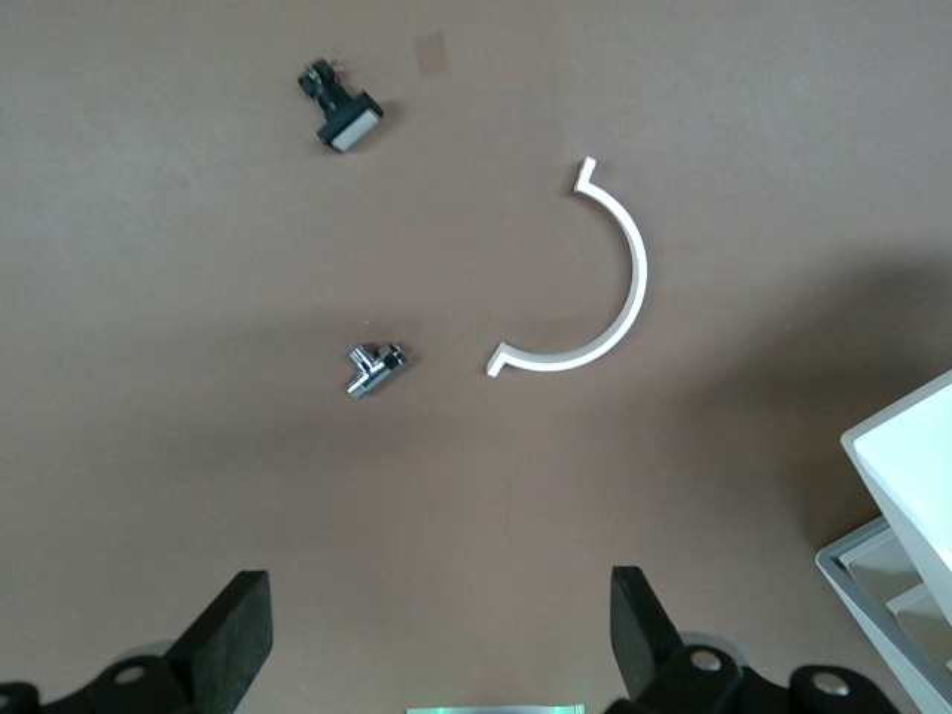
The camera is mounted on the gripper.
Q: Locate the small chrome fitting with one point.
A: [374, 369]
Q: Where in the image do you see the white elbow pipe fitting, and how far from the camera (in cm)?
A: Not in view.
